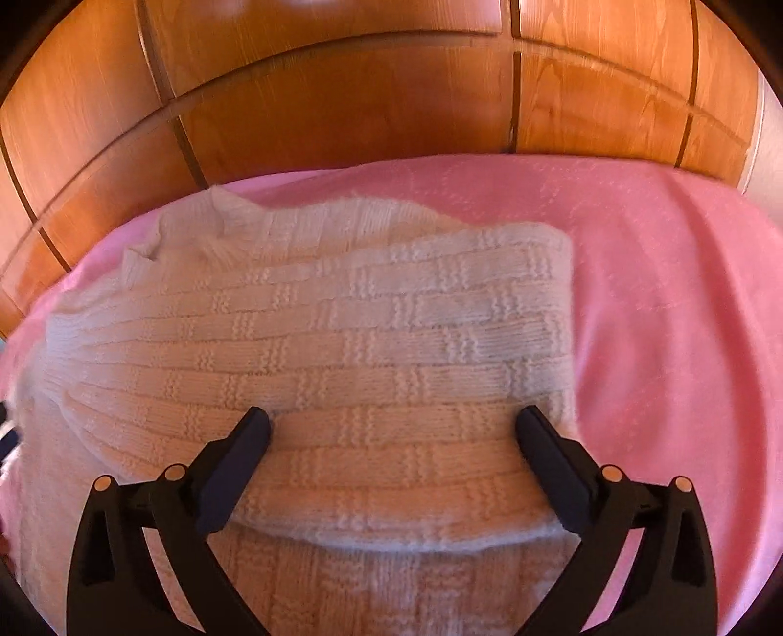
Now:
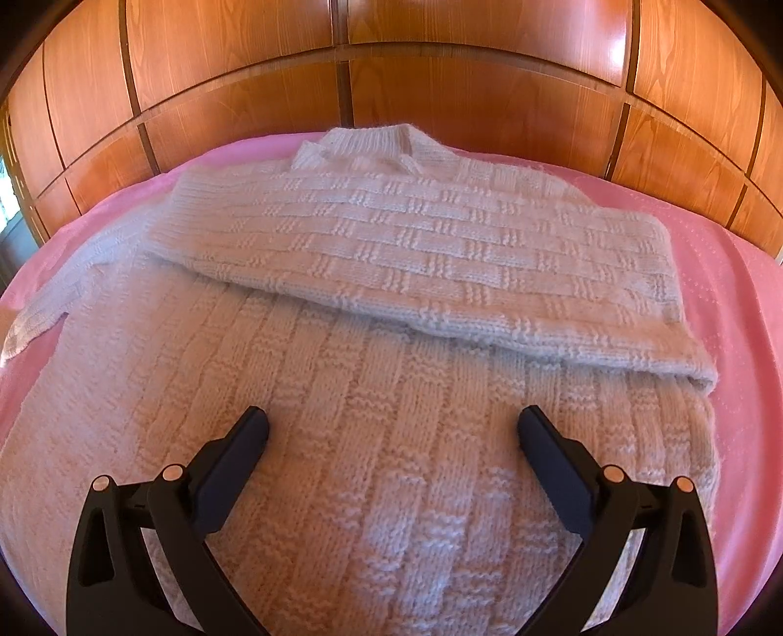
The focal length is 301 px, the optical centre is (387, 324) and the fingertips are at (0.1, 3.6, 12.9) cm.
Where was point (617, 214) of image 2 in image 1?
[461, 242]
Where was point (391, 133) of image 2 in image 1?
[208, 202]
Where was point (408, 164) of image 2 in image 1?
[206, 248]
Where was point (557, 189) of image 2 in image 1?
[378, 219]
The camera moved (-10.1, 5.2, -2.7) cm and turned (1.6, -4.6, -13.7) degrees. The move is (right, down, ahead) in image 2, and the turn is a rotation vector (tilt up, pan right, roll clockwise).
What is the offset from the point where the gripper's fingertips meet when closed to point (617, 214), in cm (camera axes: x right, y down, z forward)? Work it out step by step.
Same point in image 1: (461, 242)
Lens distortion: too large to triangulate
Depth by eye ≈ 14.5 cm
Right of the camera ≈ 15.1 cm
Down from the camera ≈ -7.3 cm
From the fingertips = (right, down, depth) − fingertips = (15.1, -7.3, 14.5) − (0.1, 3.6, 12.9) = (15.0, -10.9, 1.6) cm
If I closed now, would that point be between the fingertips? no
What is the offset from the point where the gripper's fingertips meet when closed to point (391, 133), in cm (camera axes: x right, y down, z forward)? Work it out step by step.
Same point in image 1: (208, 202)
Lens distortion: too large to triangulate
Depth by eye ≈ 21.8 cm
Right of the camera ≈ 0.3 cm
Down from the camera ≈ -16.1 cm
From the fingertips = (right, down, depth) − fingertips = (0.3, -16.1, 21.8) − (0.1, 3.6, 12.9) = (0.2, -19.7, 8.9) cm
If I closed now, would that point be between the fingertips? no
